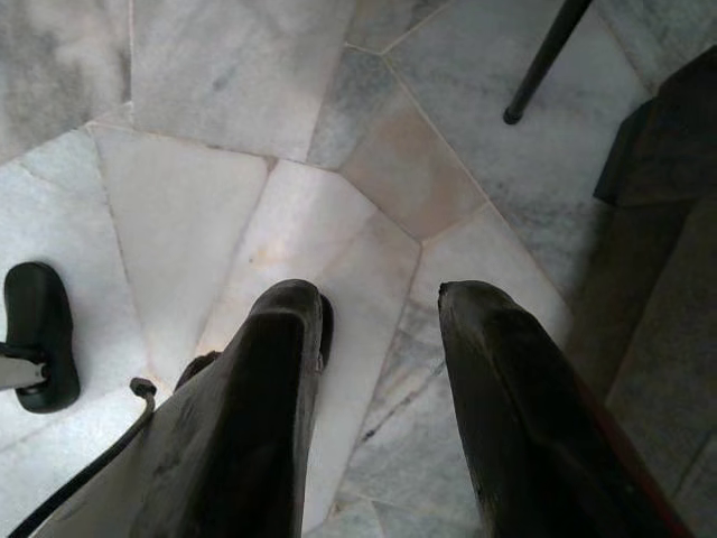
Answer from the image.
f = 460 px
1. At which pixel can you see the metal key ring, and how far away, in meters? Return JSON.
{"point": null, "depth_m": null}
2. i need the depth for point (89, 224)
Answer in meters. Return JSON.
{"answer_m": 0.607}
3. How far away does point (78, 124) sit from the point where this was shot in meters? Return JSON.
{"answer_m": 0.600}
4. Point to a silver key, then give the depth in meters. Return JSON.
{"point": null, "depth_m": null}
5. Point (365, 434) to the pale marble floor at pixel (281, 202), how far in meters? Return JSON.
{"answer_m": 0.353}
